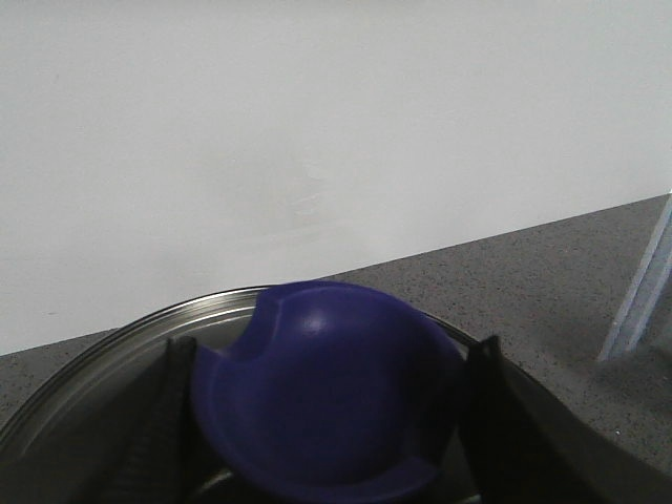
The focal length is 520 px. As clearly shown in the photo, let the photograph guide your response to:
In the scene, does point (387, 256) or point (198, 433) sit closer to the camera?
point (198, 433)

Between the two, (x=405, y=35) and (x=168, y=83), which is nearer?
(x=168, y=83)

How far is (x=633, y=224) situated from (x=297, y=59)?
1.360 feet

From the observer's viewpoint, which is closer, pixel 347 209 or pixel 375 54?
pixel 375 54

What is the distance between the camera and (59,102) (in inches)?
11.84

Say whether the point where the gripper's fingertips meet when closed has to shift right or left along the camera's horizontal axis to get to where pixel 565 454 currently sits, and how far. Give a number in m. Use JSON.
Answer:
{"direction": "right", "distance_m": 0.033}

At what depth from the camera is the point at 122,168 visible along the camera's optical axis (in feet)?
1.10

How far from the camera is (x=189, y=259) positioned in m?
0.39

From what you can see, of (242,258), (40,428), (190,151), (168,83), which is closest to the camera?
(40,428)

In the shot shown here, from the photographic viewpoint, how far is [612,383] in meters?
0.37

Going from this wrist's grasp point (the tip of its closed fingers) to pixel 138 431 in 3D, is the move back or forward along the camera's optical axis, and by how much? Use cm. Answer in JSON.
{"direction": "back", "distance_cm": 4.1}

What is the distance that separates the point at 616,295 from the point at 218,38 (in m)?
0.39

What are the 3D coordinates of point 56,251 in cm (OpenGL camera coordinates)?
(-18.4, -1.3, -34.3)

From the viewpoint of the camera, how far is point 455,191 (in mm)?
473

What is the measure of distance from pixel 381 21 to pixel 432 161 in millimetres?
127

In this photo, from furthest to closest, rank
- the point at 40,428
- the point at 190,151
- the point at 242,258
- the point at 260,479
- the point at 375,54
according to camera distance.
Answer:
the point at 242,258 > the point at 375,54 > the point at 190,151 > the point at 40,428 > the point at 260,479

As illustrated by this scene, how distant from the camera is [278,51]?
1.126 feet

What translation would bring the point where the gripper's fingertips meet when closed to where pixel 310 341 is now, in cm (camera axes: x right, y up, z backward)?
(-0.6, 0.6, -1.0)

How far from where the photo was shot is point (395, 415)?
0.376ft

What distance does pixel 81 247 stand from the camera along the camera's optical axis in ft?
1.14

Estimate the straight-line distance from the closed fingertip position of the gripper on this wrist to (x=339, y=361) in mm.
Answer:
8

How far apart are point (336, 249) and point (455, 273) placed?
0.11 m

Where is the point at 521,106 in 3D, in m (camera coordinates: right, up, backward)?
(0.161, 0.109, -0.455)

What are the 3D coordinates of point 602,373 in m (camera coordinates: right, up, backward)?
(0.192, -0.103, -0.377)

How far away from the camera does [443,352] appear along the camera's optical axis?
119mm

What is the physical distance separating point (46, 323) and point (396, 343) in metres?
0.32

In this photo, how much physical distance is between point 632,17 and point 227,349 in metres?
0.49
